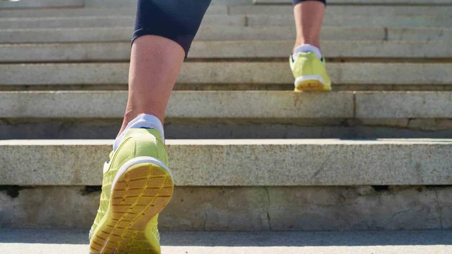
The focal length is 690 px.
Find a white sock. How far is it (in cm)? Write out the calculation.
Pixel: (140, 124)
Endpoints: (114, 140), (159, 120)
Size in pixels = √((159 - 114)² + (140 - 120)²) = 49 px
Actual size ≈ 6.9 cm
Depth = focal length × actual size / size in pixels = 690 × 6.9 / 49 = 97.2 cm
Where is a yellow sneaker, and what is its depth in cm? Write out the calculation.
Pixel: (309, 72)
Endpoints: (291, 55), (325, 90)
Size in pixels = √((325 - 291)² + (90 - 55)²) = 49 px
Actual size ≈ 10.9 cm
Depth = focal length × actual size / size in pixels = 690 × 10.9 / 49 = 153.5 cm
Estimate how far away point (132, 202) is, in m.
0.943
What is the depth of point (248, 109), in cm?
159.2
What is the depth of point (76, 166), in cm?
126.6
